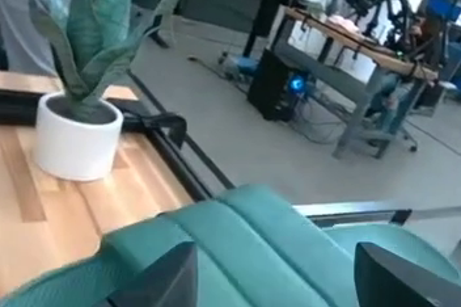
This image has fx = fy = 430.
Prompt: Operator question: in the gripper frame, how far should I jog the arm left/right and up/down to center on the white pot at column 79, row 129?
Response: left by 7.8 inches, then down by 2.1 inches

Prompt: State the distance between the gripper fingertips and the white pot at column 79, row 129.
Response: 16.8 inches

